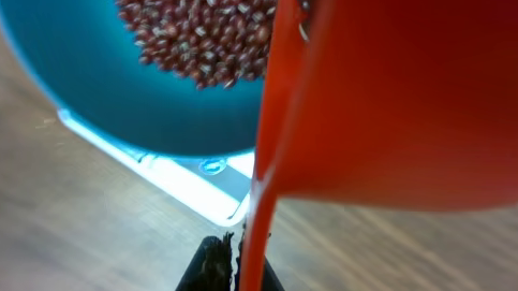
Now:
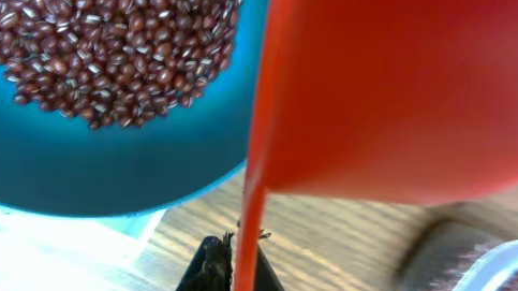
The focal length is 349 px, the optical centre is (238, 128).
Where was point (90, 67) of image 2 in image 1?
[197, 29]
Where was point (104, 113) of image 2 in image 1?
[209, 74]
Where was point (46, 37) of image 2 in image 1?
[165, 4]
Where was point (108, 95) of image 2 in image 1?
[212, 55]
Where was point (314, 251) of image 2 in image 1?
[441, 257]
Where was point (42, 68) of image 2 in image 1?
[159, 32]
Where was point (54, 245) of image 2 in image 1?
[175, 198]
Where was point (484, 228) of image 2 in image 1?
out of view
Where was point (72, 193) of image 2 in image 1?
[165, 135]
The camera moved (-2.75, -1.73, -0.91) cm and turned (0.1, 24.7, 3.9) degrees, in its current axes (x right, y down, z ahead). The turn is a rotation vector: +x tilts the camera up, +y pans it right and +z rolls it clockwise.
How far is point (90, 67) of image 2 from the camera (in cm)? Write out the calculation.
In image 1: (197, 29)
Lens distortion: small
With the camera's turn undone = (197, 29) rotated by (-0.1, -24.7, -3.9) degrees = (17, 22)
Shift in x = 17 − 90 = -73 px
Pixels from centre = 17 − 238 = -221 px
Depth = (focal length × move right − pixels from centre × move ahead) ÷ shift = (349 × (-2.75) − (-221) × (-0.91)) ÷ (-73) = (-959.75 − 201.11) ÷ (-73) = -1160.86 ÷ (-73) = 15.9 cm
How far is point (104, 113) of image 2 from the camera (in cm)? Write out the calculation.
In image 1: (209, 74)
Lens distortion: small
With the camera's turn undone = (209, 74) rotated by (-0.1, -24.7, -3.9) degrees = (37, 75)
Shift in x = 37 − 104 = -67 px
Pixels from centre = 37 − 238 = -201 px
Depth = (focal length × move right − pixels from centre × move ahead) ÷ shift = (349 × (-2.75) − (-201) × (-0.91)) ÷ (-67) = (-959.75 − 182.91) ÷ (-67) = -1142.66 ÷ (-67) = 17.1 cm
